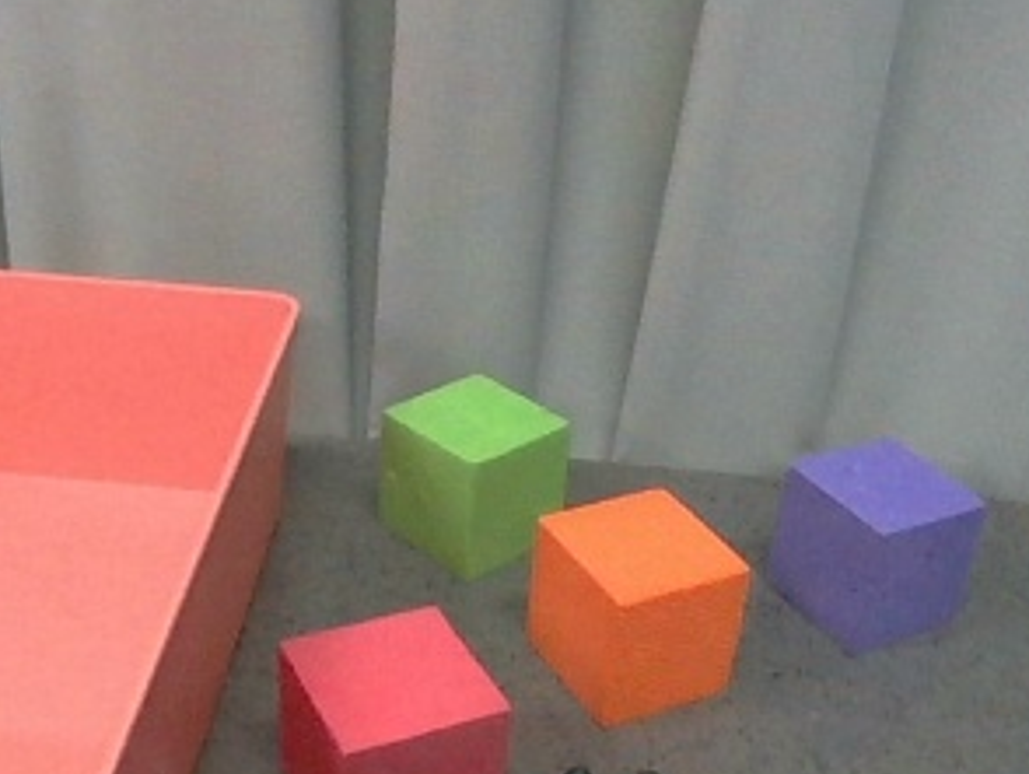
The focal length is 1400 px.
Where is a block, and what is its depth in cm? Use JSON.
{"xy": [631, 590], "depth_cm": 51.0}
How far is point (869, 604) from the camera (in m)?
0.574
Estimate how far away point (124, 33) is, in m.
0.621
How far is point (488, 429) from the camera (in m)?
0.614
